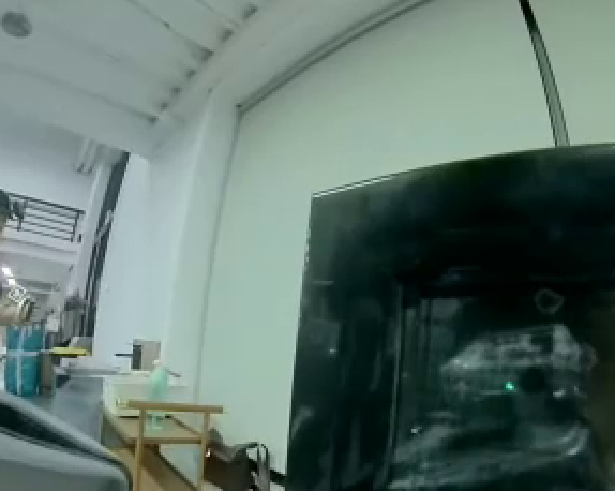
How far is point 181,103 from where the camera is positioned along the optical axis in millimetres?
2309

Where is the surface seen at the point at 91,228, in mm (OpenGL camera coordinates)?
(-3726, 449, -5277)

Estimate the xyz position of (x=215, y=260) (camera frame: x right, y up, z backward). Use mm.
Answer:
(-519, -73, -1831)

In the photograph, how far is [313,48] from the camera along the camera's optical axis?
5.568 feet

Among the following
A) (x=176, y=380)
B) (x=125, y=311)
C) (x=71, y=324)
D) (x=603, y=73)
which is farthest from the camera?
(x=71, y=324)

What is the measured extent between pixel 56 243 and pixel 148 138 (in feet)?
14.26

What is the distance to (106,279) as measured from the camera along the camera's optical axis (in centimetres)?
306.8

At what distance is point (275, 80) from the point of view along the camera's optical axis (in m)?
1.91

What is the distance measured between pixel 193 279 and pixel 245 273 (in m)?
0.39

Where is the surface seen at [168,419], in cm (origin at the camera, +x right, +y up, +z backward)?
(-60.9, -69.5, -118.7)

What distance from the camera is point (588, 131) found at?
713 millimetres

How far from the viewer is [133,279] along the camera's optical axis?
2298mm

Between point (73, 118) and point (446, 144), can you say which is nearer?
point (446, 144)

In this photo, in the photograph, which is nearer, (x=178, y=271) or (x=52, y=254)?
(x=178, y=271)

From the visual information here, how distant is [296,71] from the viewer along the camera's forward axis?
1.80 m

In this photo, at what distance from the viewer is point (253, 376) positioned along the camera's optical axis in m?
1.33

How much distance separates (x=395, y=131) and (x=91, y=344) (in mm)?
3727

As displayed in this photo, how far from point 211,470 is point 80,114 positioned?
2.75 metres

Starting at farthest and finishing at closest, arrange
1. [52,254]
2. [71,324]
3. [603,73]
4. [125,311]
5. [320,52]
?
[52,254] → [71,324] → [125,311] → [320,52] → [603,73]

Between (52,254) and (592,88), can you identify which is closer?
(592,88)

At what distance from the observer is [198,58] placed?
84.16 inches

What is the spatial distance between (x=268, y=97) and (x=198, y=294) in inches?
47.73

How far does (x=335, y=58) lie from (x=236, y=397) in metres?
1.71
